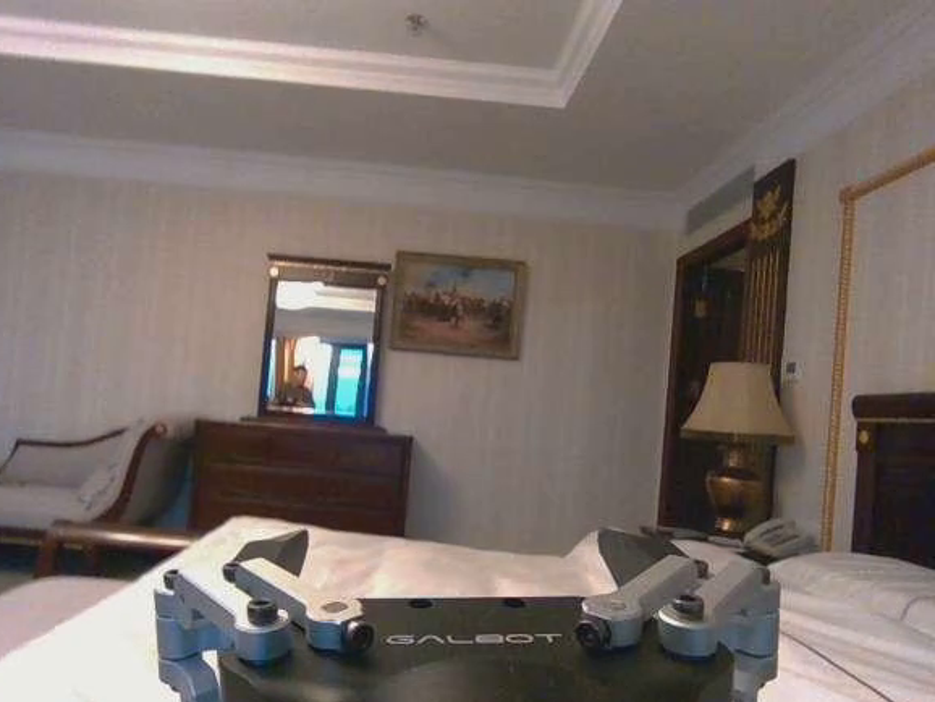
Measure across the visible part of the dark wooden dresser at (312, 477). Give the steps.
Actual span ≈ 110.6 cm
Endpoints: (194, 474), (407, 480)
Apparent span = √((407 − 194)² + (480 − 474)²) = 213 px
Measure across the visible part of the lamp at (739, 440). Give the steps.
Actual span ≈ 57.4 cm
Endpoints: (712, 365), (761, 500)
Apparent span = √((761 − 712)² + (500 − 365)²) = 144 px
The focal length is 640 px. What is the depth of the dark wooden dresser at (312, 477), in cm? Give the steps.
Depth = focal length × actual span ÷ apparent span = 640 × 110.6 ÷ 213 = 332.3 cm
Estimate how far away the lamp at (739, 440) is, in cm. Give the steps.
Depth = focal length × actual span ÷ apparent span = 640 × 57.4 ÷ 144 = 255.1 cm
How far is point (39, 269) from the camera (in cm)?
375.0
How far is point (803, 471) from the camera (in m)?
2.496
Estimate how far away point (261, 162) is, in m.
3.819
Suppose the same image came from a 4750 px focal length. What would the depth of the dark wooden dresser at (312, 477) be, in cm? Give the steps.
Depth = focal length × actual span ÷ apparent span = 4750 × 110.6 ÷ 213 = 2466.4 cm
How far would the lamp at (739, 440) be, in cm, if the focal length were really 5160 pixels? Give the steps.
Depth = focal length × actual span ÷ apparent span = 5160 × 57.4 ÷ 144 = 2056.8 cm
